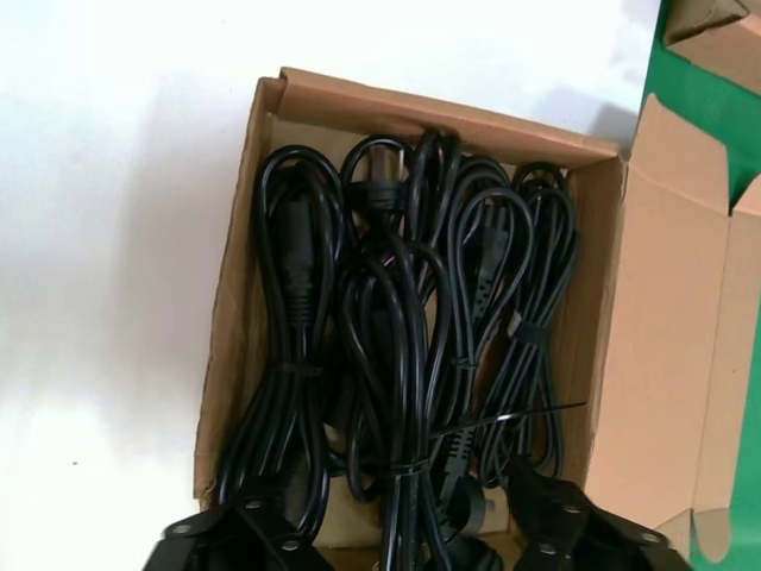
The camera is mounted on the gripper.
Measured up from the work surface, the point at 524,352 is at 2.9cm.
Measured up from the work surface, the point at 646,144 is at 3.7cm.
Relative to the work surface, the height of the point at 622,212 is 4.9cm.
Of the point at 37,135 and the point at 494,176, the point at 494,176 is higher.
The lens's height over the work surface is 24.6cm.
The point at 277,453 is 3.0cm above the work surface.
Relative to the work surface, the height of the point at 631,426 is 3.3cm.
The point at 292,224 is 2.8cm above the work surface.
